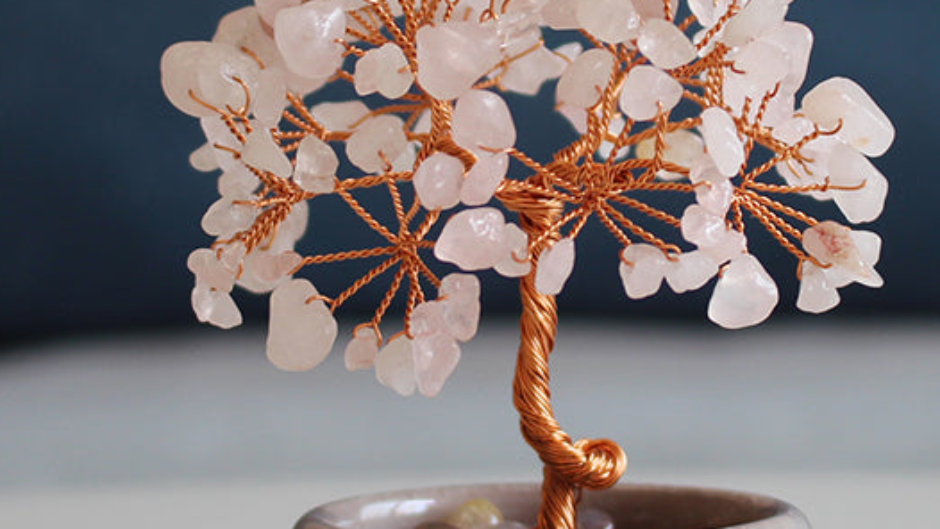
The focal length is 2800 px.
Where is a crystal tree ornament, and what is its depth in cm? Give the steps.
Position in the image: (458, 163)
Endpoints: (201, 168), (865, 93)
Size in the image = √((865 - 201)² + (168 - 93)²) = 668 px
Physical size ≈ 8.6 cm
Distance = focal length · physical size / size in the image = 2800 · 8.6 / 668 = 36.0 cm
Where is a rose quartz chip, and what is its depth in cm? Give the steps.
Position in the image: (849, 115)
Endpoints: (814, 86), (890, 143)
Size in the image = √((890 - 814)² + (143 - 86)²) = 95 px
Physical size ≈ 1.2 cm
Distance = focal length · physical size / size in the image = 2800 · 1.2 / 95 = 35.4 cm
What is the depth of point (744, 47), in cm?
35.2
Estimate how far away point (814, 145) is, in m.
0.365
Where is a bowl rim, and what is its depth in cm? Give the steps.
Position in the image: (533, 487)
Endpoints: (297, 519), (805, 515)
Size in the image = √((805 - 297)² + (519 - 515)²) = 508 px
Physical size ≈ 6.7 cm
Distance = focal length · physical size / size in the image = 2800 · 6.7 / 508 = 36.9 cm
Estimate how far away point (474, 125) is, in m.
0.342
